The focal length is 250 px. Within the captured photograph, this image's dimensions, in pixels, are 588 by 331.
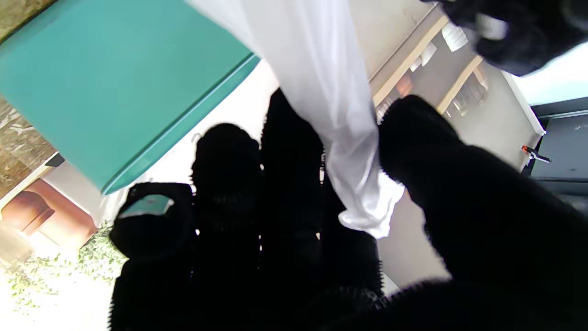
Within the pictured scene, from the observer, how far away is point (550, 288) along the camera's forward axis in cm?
4.4

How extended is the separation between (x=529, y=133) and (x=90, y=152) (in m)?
1.581

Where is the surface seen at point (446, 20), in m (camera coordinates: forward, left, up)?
(0.906, -0.586, 0.523)

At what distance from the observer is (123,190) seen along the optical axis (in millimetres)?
559

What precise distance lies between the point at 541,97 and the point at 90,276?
384.4 centimetres

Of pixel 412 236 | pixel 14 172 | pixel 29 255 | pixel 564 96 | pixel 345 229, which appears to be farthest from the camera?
pixel 564 96

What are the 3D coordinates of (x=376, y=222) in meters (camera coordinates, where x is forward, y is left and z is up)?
(0.104, -0.038, -0.024)

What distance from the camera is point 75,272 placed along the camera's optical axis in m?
0.535

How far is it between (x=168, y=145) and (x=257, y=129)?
31.8 cm

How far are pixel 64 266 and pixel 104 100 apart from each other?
51.2 centimetres

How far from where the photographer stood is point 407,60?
832 millimetres

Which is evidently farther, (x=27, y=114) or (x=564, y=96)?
(x=564, y=96)

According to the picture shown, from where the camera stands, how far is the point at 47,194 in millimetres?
508

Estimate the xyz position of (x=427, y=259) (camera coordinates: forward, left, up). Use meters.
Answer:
(0.897, -0.510, -0.343)

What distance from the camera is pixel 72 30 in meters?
0.217

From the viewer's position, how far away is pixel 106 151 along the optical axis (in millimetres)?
225

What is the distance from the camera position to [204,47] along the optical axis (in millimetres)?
249

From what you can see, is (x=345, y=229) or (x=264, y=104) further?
(x=264, y=104)

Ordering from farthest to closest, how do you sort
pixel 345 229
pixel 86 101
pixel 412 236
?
pixel 412 236 → pixel 86 101 → pixel 345 229

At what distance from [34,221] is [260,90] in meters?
0.569

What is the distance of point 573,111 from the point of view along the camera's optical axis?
253.3 cm

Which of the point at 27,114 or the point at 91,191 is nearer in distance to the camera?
the point at 27,114

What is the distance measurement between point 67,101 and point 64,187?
421 millimetres
